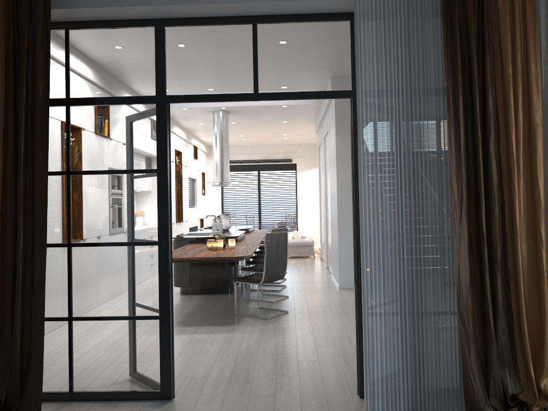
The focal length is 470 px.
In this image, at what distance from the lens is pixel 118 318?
3.35 m

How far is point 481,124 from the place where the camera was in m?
3.03

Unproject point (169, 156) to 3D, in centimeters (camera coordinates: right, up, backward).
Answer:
(-74, 26, -337)

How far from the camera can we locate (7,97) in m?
3.10

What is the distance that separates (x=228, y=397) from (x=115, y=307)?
1019 millimetres

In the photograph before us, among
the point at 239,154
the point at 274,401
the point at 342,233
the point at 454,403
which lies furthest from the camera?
the point at 239,154

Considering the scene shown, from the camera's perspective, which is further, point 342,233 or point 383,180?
point 342,233

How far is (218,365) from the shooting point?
4033 millimetres

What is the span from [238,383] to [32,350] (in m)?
1.48

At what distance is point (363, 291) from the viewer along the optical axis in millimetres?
3074

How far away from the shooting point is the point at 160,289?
11.0 ft

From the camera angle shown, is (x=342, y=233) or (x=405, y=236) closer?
(x=405, y=236)

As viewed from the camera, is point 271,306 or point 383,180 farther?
point 271,306

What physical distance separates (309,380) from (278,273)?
2.24 metres

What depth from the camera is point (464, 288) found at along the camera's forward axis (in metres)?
2.87

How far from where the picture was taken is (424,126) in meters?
3.08

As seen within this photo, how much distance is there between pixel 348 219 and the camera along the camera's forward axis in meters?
7.48

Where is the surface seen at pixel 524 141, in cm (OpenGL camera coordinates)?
(159, 33, -301)

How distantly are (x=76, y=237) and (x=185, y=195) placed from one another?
29.5 feet

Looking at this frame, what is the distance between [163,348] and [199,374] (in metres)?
0.63

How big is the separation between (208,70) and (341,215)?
4549 mm

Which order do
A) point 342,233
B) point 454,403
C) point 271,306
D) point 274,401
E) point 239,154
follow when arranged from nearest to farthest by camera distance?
point 454,403
point 274,401
point 271,306
point 342,233
point 239,154

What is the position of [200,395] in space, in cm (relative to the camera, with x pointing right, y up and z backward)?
(-52, -145, -340)
